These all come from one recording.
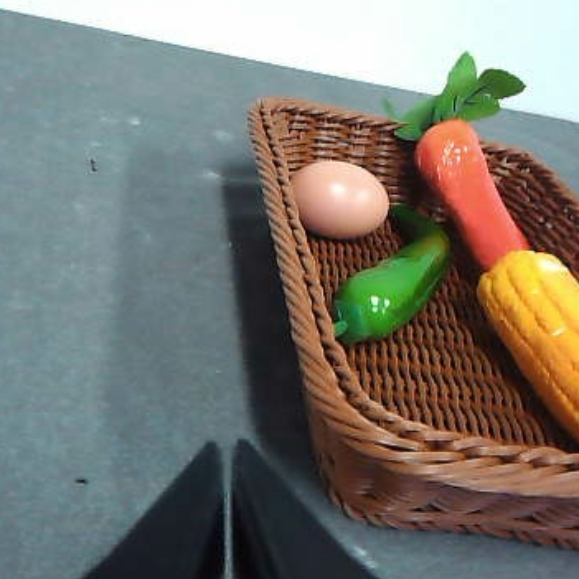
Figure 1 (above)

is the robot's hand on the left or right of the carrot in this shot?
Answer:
left
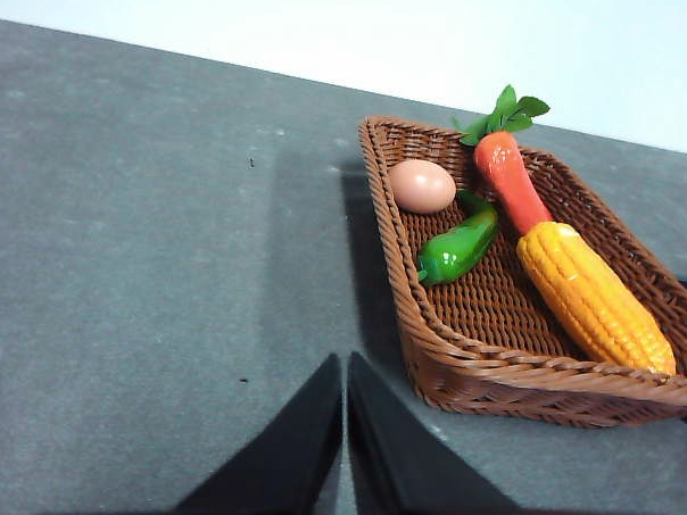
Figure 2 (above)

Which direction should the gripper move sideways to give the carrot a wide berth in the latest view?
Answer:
left
